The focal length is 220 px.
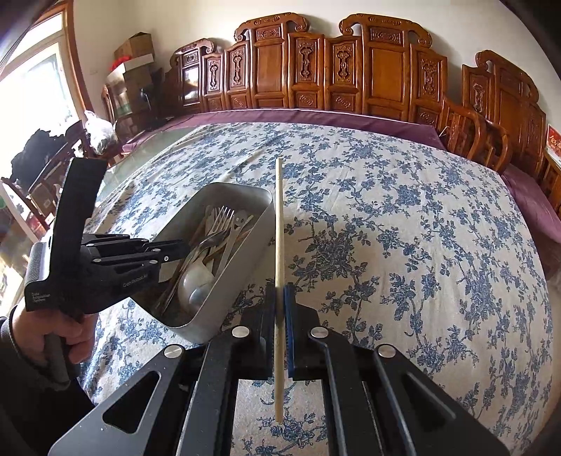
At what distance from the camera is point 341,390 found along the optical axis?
46 mm

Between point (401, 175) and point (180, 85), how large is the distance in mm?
1846

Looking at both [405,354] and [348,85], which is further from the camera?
[348,85]

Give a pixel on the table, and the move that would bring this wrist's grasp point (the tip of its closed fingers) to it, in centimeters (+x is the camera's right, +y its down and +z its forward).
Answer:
(421, 228), offset (21.4, -4.9, 14.7)

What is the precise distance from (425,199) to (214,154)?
494 mm

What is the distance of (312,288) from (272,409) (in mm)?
140

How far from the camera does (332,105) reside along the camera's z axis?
103.8 cm

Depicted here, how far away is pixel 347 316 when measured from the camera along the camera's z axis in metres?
0.210

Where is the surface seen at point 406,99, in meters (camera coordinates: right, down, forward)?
(0.672, -0.728, 0.821)

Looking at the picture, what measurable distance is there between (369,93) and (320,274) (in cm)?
113.4

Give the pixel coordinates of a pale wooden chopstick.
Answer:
(279,228)

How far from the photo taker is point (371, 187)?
35.2 centimetres

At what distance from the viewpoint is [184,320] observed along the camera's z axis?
22.2 centimetres

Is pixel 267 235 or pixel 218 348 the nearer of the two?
pixel 218 348

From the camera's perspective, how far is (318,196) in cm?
34.7

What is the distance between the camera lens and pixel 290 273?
256 mm

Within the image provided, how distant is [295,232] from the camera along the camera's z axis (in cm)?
29.9

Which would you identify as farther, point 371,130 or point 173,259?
point 371,130

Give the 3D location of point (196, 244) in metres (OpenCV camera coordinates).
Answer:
(-0.121, 0.011, 0.301)

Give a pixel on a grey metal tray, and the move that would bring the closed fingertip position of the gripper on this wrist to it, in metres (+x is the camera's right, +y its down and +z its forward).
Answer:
(210,326), offset (-0.070, 0.054, 0.067)
